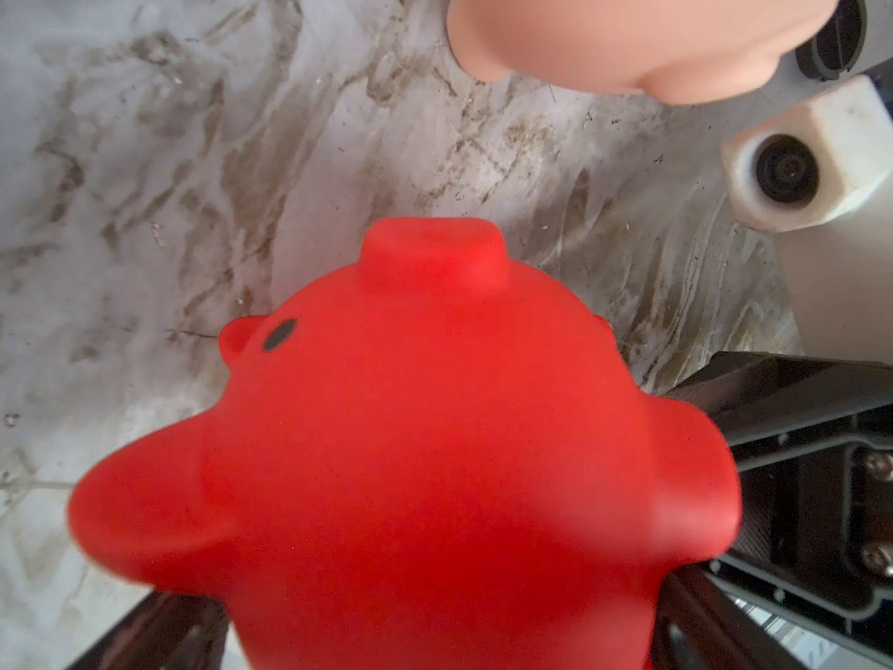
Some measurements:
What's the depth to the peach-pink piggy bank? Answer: 8.2 centimeters, roughly.
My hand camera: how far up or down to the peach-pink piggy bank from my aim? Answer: Estimate: 10.0 centimeters up.
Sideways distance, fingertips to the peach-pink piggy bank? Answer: From here, 4.4 centimeters right.
